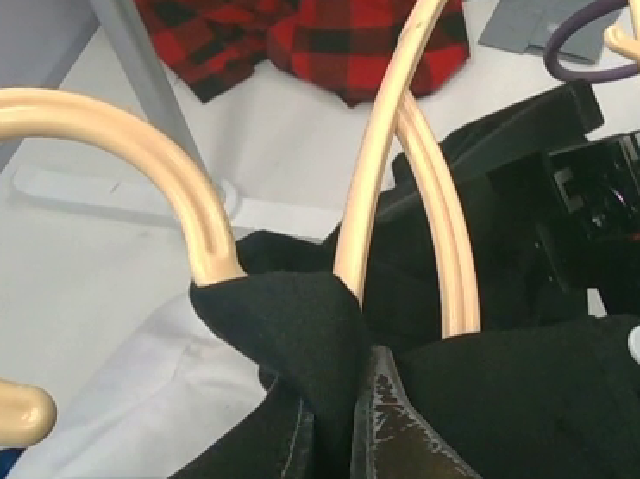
Find the distance between the surface at (x=80, y=7) and the camera. Use cm. 75.4 centimetres.
Find the distance between the surface at (x=140, y=149) and the camera. Use cm. 13.6 centimetres.
Find the distance between the surface at (x=14, y=295) and the camera. Use cm. 57.3 centimetres.
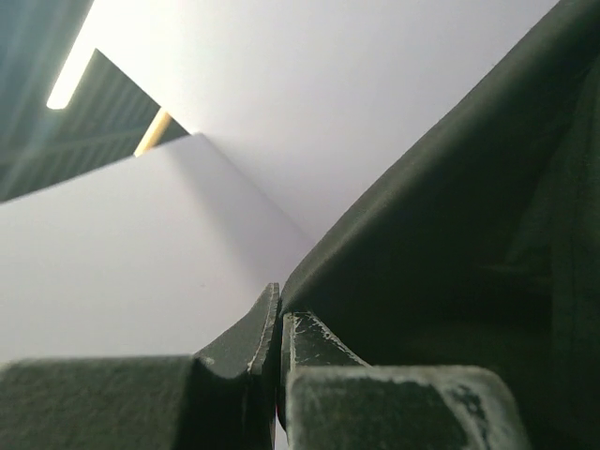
Find the distance between the surface at (x=263, y=236) and the camera. Use cm. 66.7 centimetres.
Find the distance between the surface at (x=205, y=242) and the camera. Use cm. 55.8 centimetres.
Find the distance between the surface at (x=145, y=292) and the camera. Use cm. 43.1 centimetres.
